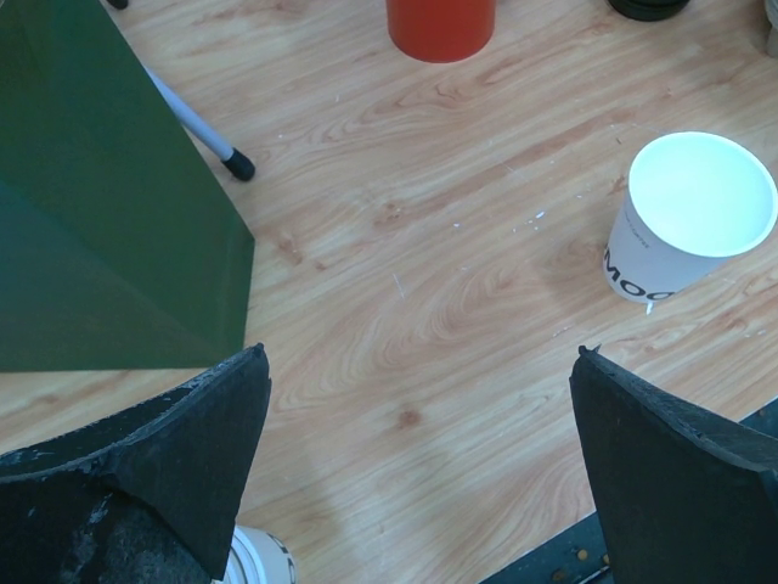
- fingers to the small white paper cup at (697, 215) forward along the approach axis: 6.1 inches
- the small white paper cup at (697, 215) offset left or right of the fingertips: right: 6.5 inches
